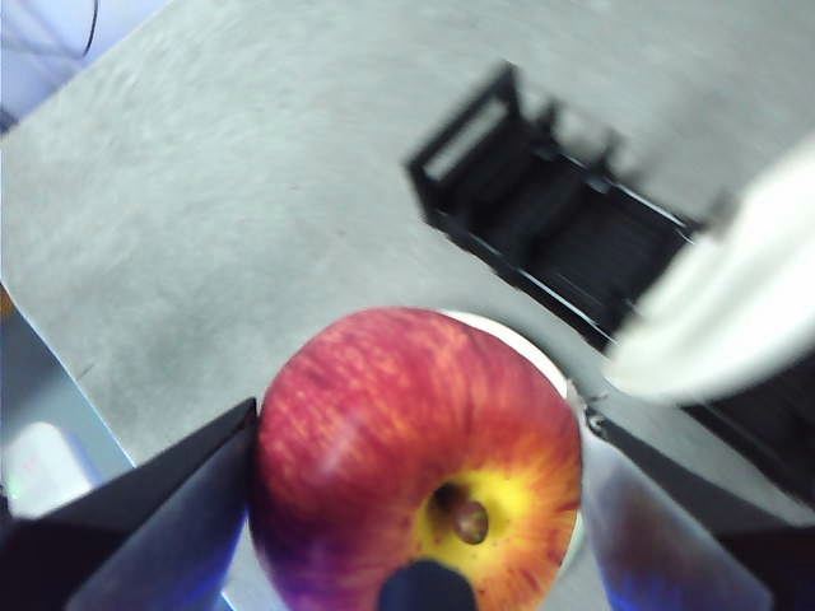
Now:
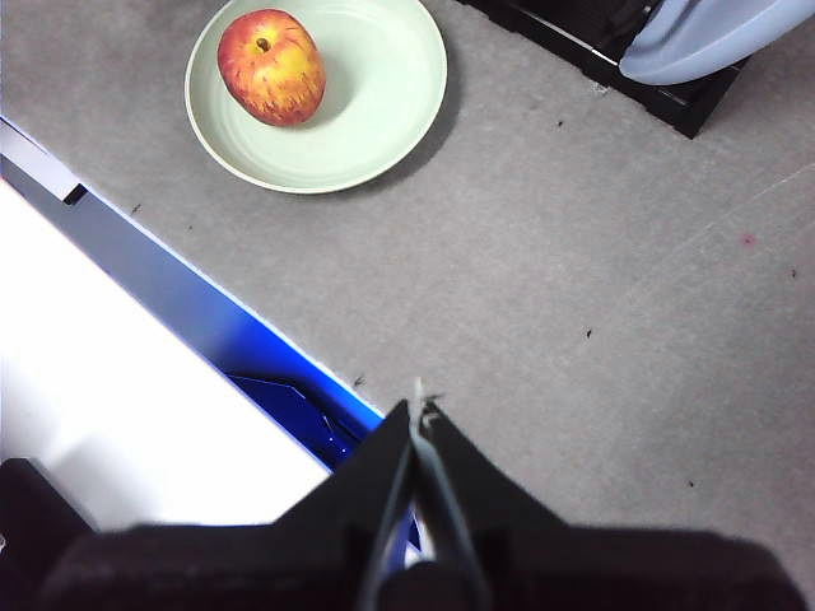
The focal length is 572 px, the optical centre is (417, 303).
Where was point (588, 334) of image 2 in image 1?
out of view
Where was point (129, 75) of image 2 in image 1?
hidden
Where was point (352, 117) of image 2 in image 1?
hidden
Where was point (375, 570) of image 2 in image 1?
on the gripper
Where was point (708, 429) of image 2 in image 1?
out of view
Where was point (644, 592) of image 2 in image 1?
on the gripper
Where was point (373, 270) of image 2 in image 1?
out of view
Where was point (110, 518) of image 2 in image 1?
out of view
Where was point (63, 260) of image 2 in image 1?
out of view
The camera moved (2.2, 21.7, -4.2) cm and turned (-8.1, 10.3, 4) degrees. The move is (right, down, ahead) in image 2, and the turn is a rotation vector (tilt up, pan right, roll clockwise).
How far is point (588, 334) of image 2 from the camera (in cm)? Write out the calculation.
Match in image 1: out of view, so can't triangulate
Depth by eye ≈ 40.0 cm
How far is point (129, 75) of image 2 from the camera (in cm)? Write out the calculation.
Match in image 1: hidden, so can't triangulate
Depth by eye ≈ 47.0 cm
